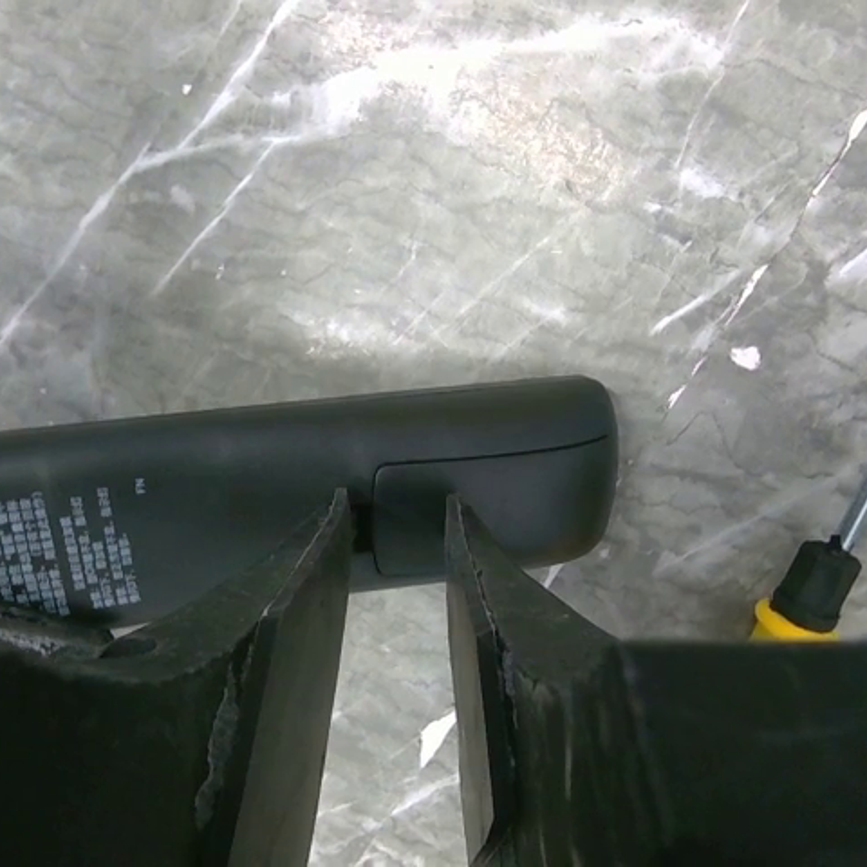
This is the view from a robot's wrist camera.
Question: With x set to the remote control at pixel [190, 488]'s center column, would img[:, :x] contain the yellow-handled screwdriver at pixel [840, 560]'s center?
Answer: no

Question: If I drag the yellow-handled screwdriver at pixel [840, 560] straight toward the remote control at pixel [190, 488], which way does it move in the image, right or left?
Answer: left

